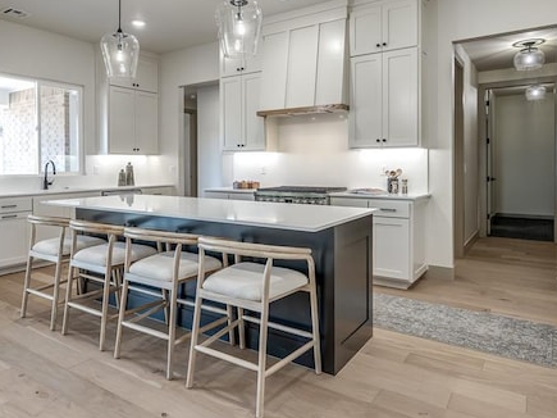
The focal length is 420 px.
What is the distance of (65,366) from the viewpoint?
2508 millimetres

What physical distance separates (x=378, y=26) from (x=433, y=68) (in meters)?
0.71

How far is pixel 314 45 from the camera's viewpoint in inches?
174

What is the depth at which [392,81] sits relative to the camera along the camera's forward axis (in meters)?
4.11

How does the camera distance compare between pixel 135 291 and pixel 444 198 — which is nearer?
pixel 135 291

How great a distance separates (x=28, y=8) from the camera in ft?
14.0

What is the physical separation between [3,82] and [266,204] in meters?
3.91

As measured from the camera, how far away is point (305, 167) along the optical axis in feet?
16.7

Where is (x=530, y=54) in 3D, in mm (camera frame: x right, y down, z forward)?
(2988, -1842, 4923)

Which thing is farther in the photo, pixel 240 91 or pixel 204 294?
pixel 240 91

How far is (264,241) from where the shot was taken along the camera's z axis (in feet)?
8.44

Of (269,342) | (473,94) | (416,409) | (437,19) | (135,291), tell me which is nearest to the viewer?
(416,409)

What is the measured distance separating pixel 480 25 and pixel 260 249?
11.3ft

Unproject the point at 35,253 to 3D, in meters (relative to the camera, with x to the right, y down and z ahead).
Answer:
(-1.86, 0.33, 3.15)

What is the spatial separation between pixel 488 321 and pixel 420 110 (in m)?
1.95

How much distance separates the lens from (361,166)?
4.70 meters

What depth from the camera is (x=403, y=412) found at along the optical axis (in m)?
2.10

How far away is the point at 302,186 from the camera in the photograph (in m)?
4.99

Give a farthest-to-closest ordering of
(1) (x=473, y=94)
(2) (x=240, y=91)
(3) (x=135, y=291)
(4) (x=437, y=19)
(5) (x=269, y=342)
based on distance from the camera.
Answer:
(1) (x=473, y=94) > (2) (x=240, y=91) > (4) (x=437, y=19) > (3) (x=135, y=291) > (5) (x=269, y=342)

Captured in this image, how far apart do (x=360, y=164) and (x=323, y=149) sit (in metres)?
0.50

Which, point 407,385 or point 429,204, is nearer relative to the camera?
point 407,385

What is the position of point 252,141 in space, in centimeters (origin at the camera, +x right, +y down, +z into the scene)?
(-32, -84, 510)

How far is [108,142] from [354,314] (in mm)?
4350
